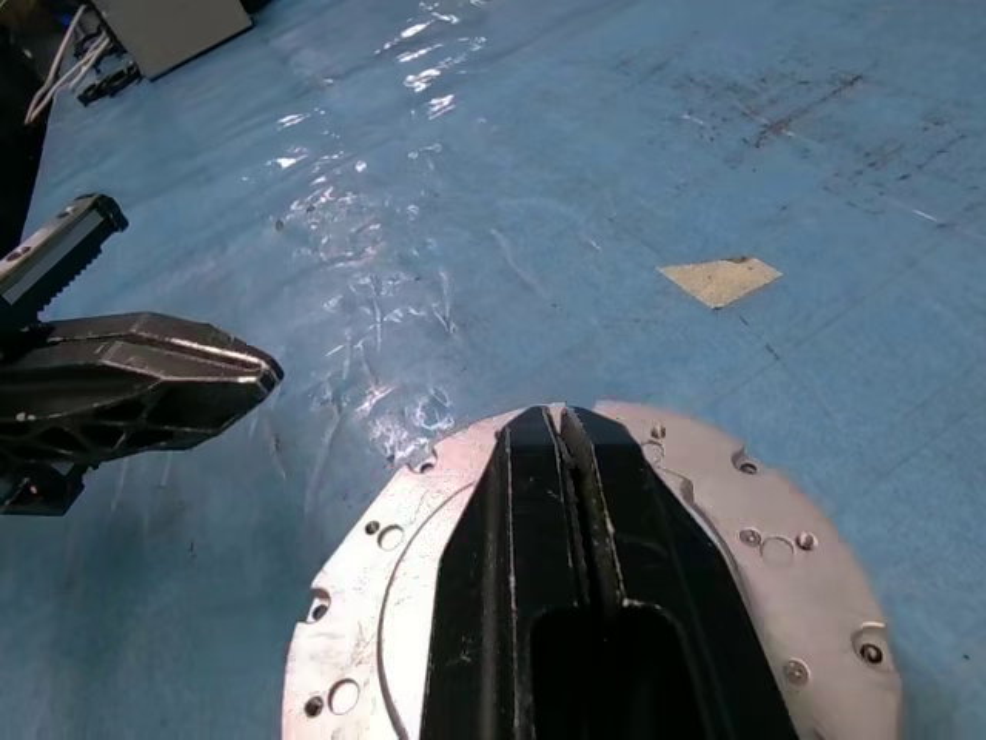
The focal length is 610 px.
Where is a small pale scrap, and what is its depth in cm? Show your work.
Pixel: (720, 281)
Opposite edges: (682, 288), (780, 276)
Size in the image = √((780 - 682)² + (288 - 276)²) = 99 px
Physical size ≈ 2.9 cm
Distance from the camera = focal length × physical size / size in the image = 610 × 2.9 / 99 = 17.9 cm
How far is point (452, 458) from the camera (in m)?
0.119
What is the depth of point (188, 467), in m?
0.213
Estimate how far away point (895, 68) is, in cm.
22.8
